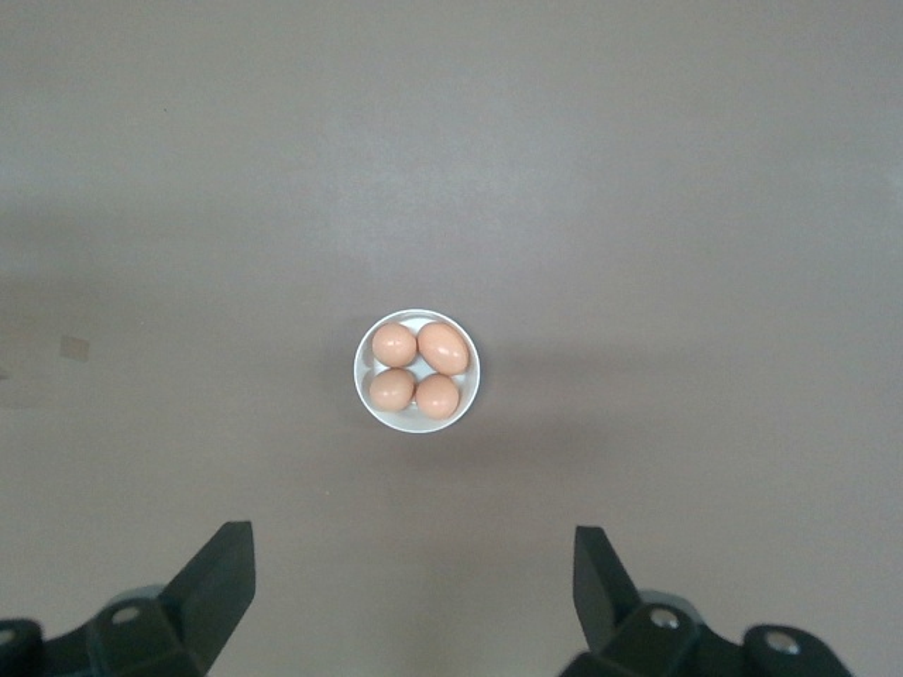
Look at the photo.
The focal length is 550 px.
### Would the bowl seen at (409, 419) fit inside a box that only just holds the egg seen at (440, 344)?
no

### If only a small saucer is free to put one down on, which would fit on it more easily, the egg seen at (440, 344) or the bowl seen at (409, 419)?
the egg

